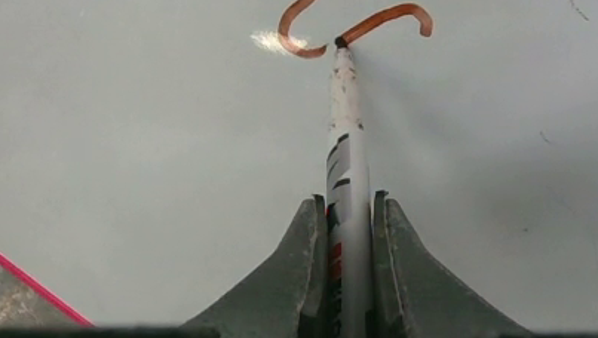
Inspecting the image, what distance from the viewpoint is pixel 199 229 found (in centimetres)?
24.7

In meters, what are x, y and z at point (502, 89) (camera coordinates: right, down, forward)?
(0.054, -0.021, 0.165)

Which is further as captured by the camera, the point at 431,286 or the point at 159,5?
the point at 159,5

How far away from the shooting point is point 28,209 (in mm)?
282

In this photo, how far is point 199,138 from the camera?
0.219 metres

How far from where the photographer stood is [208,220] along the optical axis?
242 mm

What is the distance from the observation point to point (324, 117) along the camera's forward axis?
0.194 m

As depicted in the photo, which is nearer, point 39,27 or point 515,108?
point 515,108

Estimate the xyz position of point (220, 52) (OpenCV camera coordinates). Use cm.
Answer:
(-2.3, -3.5, 19.5)

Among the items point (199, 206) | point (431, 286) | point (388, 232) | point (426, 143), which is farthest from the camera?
point (199, 206)

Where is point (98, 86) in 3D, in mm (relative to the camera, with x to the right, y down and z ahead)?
(-67, -28, 224)

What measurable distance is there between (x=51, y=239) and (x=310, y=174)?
139mm

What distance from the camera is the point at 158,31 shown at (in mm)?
200

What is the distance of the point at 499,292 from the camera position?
0.678 feet

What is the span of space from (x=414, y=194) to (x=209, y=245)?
0.090 metres

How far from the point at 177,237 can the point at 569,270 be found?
0.145m

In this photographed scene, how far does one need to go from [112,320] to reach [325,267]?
0.234 meters

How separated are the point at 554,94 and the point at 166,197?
0.145 meters

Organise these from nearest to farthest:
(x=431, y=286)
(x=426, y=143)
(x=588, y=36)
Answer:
(x=431, y=286), (x=588, y=36), (x=426, y=143)

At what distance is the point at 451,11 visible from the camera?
6.24 inches

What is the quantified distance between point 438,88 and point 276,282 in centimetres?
9.7

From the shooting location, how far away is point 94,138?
24.0cm
